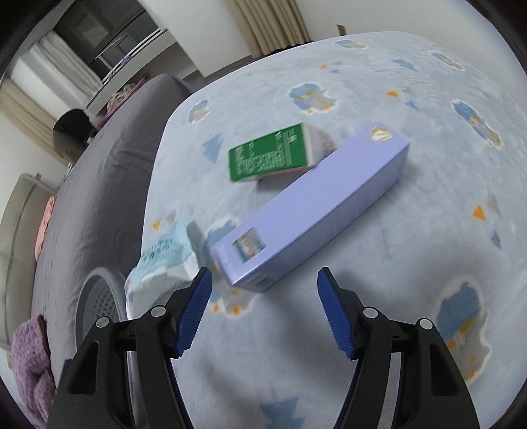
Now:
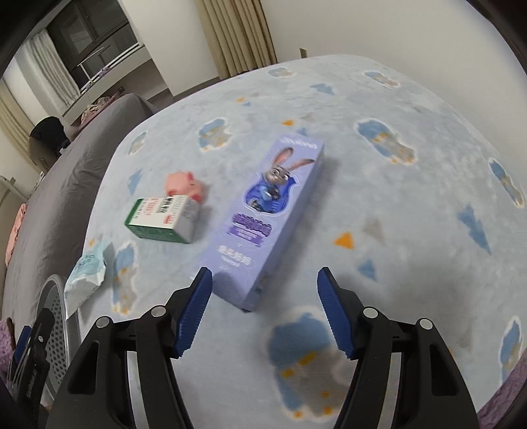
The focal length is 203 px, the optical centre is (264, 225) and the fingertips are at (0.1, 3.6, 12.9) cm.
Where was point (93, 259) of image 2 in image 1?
[172, 245]
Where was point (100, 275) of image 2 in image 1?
[190, 265]
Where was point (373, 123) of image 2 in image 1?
[463, 105]
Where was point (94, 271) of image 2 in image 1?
[178, 260]
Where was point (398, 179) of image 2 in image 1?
[497, 160]
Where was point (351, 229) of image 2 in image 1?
[480, 203]
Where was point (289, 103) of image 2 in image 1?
[381, 74]
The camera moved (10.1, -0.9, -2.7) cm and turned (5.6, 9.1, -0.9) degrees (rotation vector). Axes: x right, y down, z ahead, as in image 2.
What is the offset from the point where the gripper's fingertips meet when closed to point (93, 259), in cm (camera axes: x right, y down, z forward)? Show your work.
In image 1: (172, 245)
Lens distortion: too large to triangulate
Depth ≈ 18.2 cm
Right of the camera ≈ -21.2 cm
Down from the camera ≈ 4.2 cm
Offset = (right, down, depth) - fingertips = (-21.2, 4.2, 18.2) - (0.1, 3.6, 12.9) = (-21.3, 0.6, 5.3) cm
Is that point where the fingertips would close? no
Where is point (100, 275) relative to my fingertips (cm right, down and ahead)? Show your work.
In image 1: (190, 265)
Lens distortion: too large to triangulate
Depth ≈ 17.0 cm
Right of the camera ≈ -18.6 cm
Down from the camera ≈ 5.7 cm
Offset = (right, down, depth) - fingertips = (-18.6, 5.7, 17.0) - (0.1, 3.6, 12.9) = (-18.7, 2.1, 4.1) cm
Is that point where the fingertips would close? no
